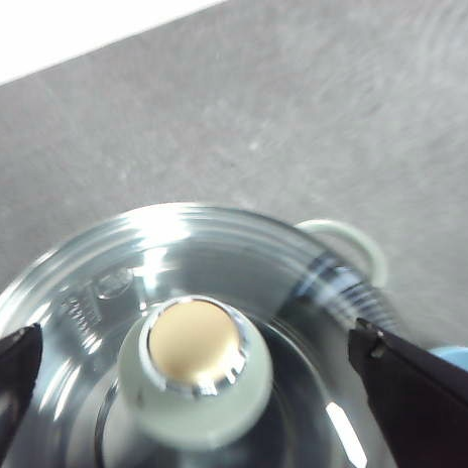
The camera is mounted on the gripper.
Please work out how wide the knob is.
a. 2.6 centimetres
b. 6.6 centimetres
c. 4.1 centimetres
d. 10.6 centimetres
b
